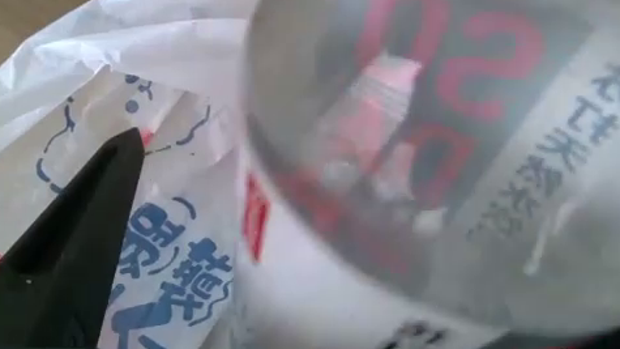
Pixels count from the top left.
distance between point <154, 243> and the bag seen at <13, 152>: 59 millimetres.
